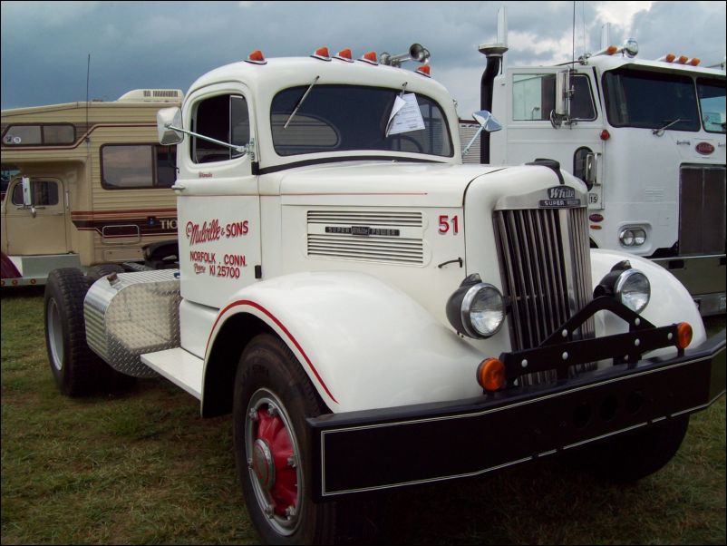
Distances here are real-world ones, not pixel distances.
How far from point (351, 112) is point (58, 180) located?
8.72m

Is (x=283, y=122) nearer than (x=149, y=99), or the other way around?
(x=283, y=122)

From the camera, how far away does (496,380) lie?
2498 millimetres

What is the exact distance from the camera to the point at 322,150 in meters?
3.78

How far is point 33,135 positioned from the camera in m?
10.7

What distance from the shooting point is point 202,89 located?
420 centimetres

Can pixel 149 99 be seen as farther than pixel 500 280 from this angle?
Yes

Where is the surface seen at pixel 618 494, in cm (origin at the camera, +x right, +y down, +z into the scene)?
(127, 110, 355)

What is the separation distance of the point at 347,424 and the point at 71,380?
137 inches

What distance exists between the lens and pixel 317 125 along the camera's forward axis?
3799 mm

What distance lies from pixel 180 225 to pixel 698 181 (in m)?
5.67

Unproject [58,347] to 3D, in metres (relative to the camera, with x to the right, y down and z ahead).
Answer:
(-2.39, 0.59, 5.62)

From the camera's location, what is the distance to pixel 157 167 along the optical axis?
1096 centimetres

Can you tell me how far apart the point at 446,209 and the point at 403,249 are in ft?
0.93

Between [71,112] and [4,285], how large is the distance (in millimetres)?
2724

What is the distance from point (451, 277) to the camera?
9.24ft

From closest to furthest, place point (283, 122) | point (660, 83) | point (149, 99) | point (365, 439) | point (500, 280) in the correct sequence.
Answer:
point (365, 439) → point (500, 280) → point (283, 122) → point (660, 83) → point (149, 99)

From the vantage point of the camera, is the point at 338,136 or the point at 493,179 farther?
the point at 338,136

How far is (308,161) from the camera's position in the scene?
3721 mm

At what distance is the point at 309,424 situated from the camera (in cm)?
235

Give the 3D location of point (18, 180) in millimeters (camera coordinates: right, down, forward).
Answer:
(-5459, -1456, 11328)

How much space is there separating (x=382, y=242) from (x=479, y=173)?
51 centimetres

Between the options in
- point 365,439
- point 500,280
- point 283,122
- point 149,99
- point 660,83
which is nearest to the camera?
point 365,439
